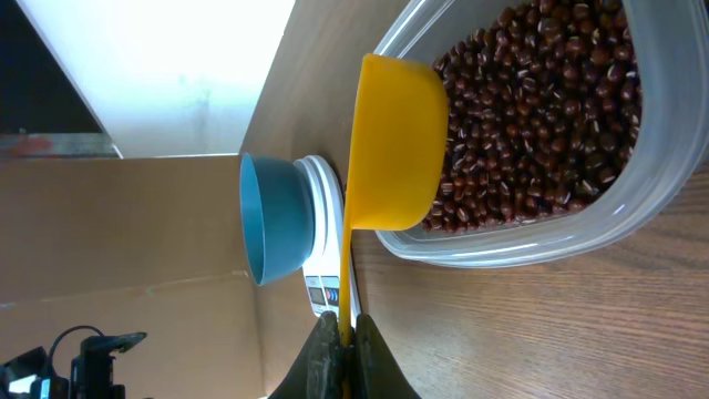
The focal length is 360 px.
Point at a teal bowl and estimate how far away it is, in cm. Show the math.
Location: (274, 188)
Opposite edges: (272, 158), (283, 276)
Apparent span = sqrt((283 - 272)**2 + (276 - 158)**2) = 119 px
Physical span ~ 14.1 cm
Depth = focal length * physical span / apparent span = 360 * 14.1 / 119 = 42.7 cm
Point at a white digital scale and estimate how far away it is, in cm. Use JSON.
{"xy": [321, 266], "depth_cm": 46.5}
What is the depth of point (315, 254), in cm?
44.5
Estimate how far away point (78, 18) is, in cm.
55.8
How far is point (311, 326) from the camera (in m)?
0.608
